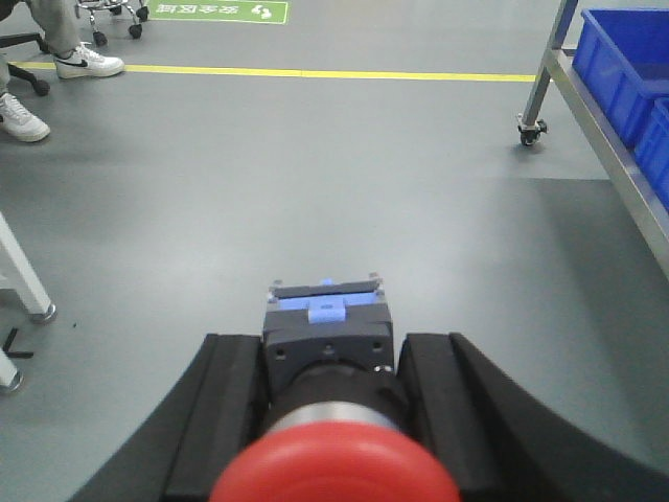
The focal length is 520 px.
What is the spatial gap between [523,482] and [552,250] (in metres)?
1.670

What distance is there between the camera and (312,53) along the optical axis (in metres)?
2.457

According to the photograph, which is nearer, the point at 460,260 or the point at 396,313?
the point at 396,313

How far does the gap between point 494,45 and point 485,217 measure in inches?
49.51

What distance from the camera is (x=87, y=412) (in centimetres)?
120.7

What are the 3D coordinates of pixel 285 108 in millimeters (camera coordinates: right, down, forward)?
(-194, -518, 2126)

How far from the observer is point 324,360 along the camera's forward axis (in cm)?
10.9

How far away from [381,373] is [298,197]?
165.7cm

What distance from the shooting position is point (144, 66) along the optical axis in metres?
2.331

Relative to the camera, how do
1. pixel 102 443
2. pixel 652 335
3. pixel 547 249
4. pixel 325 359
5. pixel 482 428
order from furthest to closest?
pixel 547 249, pixel 652 335, pixel 102 443, pixel 325 359, pixel 482 428

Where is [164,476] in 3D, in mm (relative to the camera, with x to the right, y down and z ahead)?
(-24, 34, 73)

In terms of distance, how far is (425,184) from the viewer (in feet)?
5.949

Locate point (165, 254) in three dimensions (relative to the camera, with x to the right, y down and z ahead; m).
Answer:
(-0.502, 0.063, 1.553)

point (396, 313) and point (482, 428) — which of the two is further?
point (396, 313)

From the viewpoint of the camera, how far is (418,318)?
1420 millimetres

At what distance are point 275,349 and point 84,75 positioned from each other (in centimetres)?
248.2

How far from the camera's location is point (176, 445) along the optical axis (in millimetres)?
80

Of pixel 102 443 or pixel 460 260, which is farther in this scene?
pixel 460 260

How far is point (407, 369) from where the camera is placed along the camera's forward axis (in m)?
0.109

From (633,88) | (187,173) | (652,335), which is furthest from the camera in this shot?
(187,173)

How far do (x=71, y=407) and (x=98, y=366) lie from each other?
0.111 m

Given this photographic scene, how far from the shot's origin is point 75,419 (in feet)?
3.919

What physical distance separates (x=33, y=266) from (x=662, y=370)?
5.697 feet
